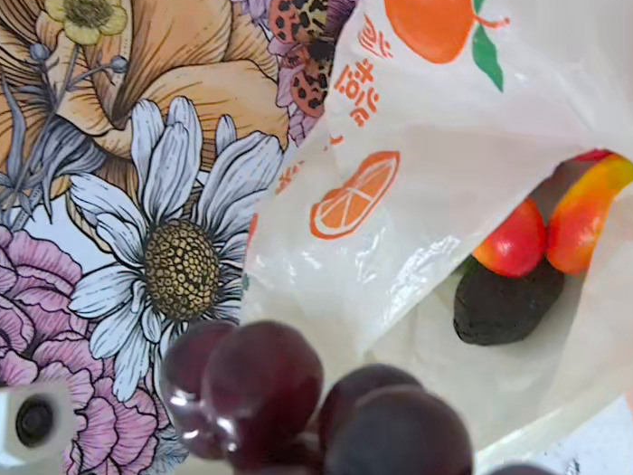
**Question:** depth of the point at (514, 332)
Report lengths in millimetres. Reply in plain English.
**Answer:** Around 394 mm.

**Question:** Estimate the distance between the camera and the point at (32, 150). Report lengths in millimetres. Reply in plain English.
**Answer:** Around 611 mm.

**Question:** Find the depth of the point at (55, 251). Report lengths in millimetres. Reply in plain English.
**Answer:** Roughly 633 mm.

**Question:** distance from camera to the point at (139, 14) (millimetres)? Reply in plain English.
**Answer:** It's 630 mm away.

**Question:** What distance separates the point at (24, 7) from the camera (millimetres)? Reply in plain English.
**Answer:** Its depth is about 590 mm.

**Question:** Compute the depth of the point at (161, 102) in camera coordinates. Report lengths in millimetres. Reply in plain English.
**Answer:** I'd say 653 mm.

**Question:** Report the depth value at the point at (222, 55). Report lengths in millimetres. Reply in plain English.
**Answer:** Its depth is about 672 mm.

